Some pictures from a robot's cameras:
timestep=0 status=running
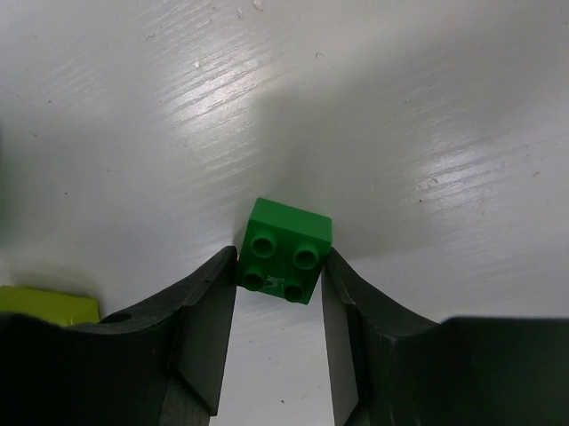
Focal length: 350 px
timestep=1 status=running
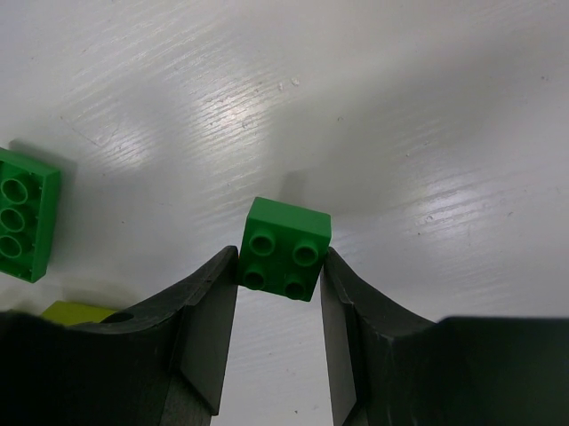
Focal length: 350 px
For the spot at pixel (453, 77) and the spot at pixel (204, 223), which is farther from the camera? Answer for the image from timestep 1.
the spot at pixel (204, 223)
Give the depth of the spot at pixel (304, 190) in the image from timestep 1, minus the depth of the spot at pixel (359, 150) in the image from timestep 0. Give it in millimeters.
34mm
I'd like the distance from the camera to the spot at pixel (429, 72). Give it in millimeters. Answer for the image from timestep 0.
116mm
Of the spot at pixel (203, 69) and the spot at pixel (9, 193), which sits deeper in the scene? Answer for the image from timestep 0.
the spot at pixel (9, 193)
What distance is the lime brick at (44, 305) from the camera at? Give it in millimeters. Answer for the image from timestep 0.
161mm
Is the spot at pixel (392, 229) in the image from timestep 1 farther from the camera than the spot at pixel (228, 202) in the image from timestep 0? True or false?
true
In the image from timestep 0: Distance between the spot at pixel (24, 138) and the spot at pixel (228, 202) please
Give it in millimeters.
86mm
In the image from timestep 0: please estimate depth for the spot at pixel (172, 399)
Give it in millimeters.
71mm
